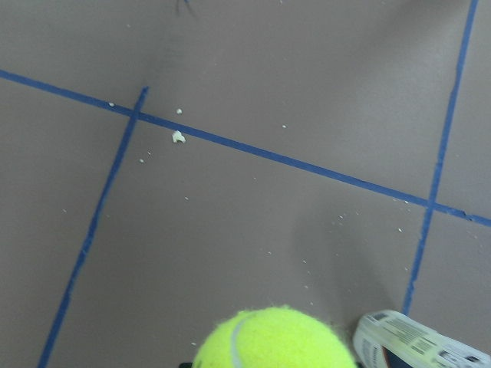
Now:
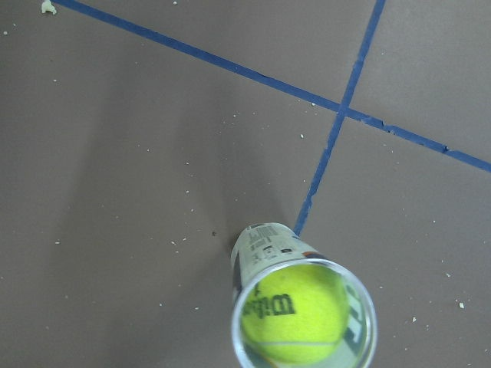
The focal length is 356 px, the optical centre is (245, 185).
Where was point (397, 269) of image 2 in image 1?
out of view
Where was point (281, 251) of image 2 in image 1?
[467, 359]
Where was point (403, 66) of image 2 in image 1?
[475, 164]
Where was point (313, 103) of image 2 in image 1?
[406, 201]
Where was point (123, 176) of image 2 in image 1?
[250, 277]
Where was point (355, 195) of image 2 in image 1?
[450, 278]
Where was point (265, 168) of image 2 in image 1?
[372, 260]
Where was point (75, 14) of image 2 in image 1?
[201, 141]
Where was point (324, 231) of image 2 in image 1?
[427, 313]
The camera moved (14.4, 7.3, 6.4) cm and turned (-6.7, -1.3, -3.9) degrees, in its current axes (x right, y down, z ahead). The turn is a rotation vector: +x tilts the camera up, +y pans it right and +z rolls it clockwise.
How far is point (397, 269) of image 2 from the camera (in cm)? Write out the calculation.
Match in image 1: out of view, so can't triangulate
Estimated depth ≈ 40.2 cm
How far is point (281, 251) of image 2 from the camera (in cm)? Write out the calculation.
Match in image 1: (467, 359)
Lens distortion: small
Corrected for the turn = (467, 359) rotated by (6.7, 1.3, 3.9) degrees = (456, 326)
Shift in x = 456 − 281 = 175 px
Pixels from centre = 456 − 245 = 211 px
Depth = (focal length × move right − pixels from centre × move ahead) / shift = (356 × 14.4 − 211 × 6.4) / 175 = (5126.4 − 1350.4) / 175 = 3776 / 175 = 21.6 cm
